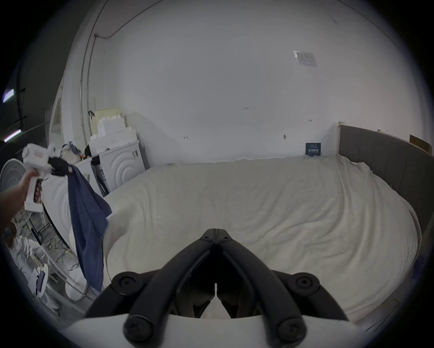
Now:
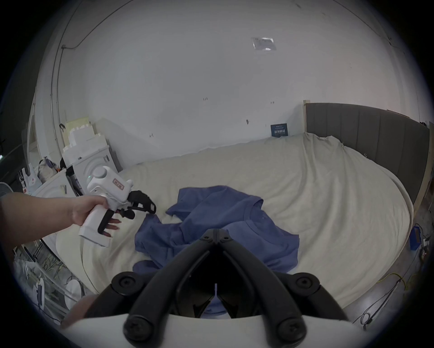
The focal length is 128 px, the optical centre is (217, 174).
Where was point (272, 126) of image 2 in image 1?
[307, 144]
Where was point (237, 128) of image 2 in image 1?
[273, 142]
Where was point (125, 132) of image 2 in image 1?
[158, 130]
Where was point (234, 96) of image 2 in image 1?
[274, 109]
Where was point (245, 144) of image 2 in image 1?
[281, 160]
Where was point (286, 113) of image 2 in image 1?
[321, 132]
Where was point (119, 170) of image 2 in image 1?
[146, 168]
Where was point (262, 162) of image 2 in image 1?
[303, 183]
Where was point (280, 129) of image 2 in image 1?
[314, 148]
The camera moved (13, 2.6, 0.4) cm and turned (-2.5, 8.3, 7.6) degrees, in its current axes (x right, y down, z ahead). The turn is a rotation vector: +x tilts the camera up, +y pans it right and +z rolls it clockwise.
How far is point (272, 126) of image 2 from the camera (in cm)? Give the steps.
Same point in image 1: (307, 144)
Lens distortion: too large to triangulate
Estimated depth ≈ 110.6 cm
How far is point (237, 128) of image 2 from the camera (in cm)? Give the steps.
Same point in image 1: (273, 142)
Lens distortion: too large to triangulate
Estimated depth ≈ 113.9 cm
